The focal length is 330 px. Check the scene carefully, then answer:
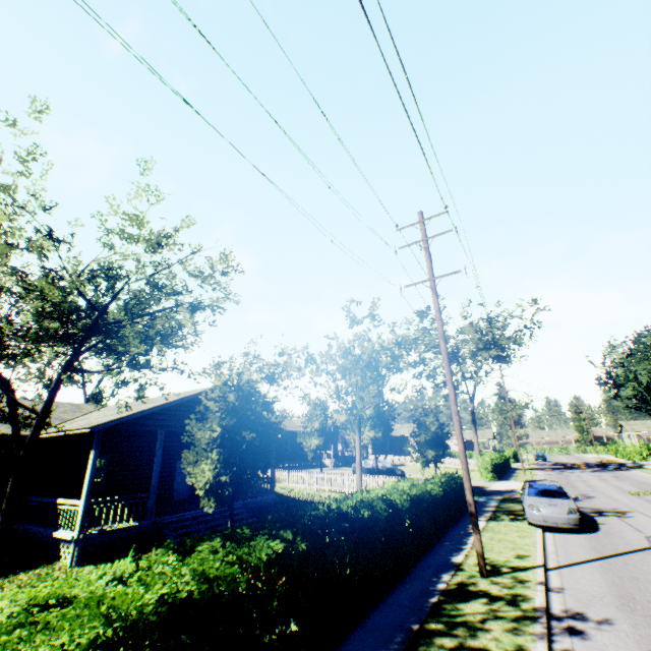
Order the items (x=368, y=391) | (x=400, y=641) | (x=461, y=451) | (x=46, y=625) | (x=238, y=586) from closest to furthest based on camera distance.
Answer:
(x=46, y=625)
(x=238, y=586)
(x=400, y=641)
(x=461, y=451)
(x=368, y=391)

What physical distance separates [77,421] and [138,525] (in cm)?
572

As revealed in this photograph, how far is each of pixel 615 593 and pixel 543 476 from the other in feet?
105

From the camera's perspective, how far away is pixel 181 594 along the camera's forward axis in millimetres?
3955

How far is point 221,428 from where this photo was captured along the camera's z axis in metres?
10.9

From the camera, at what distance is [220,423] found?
10.9 m

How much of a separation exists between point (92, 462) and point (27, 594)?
981 centimetres

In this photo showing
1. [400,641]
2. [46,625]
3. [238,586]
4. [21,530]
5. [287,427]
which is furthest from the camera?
[287,427]

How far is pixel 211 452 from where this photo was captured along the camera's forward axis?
35.1ft

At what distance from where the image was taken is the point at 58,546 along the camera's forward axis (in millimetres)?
11414

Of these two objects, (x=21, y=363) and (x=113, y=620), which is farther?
(x=21, y=363)

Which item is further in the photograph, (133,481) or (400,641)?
(133,481)

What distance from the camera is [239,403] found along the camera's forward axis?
1204cm

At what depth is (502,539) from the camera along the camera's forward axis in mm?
11859

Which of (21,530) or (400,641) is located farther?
(21,530)

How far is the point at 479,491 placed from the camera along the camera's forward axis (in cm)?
2434

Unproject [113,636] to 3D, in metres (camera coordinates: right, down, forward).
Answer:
(-2.16, 3.16, 3.31)

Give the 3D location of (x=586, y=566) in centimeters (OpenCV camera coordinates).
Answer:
(751, 692, 937)

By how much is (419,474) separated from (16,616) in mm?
36492

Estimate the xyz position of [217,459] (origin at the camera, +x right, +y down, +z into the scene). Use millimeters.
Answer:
(-3398, 4196, 10211)

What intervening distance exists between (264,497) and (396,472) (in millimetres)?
14855

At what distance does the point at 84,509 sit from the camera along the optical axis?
11195mm

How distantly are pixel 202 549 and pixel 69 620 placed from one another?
1.66 m
